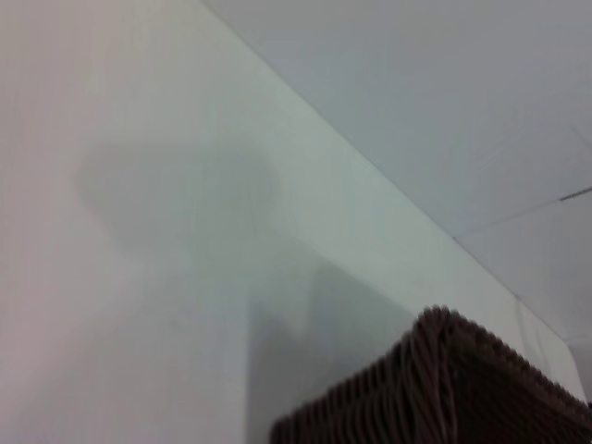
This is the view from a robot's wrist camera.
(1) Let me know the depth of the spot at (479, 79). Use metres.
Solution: 0.427m
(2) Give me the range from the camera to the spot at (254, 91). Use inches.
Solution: 15.5in
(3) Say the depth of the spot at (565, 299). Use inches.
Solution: 26.7in
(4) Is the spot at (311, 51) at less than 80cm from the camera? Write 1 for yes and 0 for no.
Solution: 1
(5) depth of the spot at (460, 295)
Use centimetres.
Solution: 53.6cm
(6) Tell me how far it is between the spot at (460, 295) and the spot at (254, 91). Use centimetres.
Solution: 28.4cm
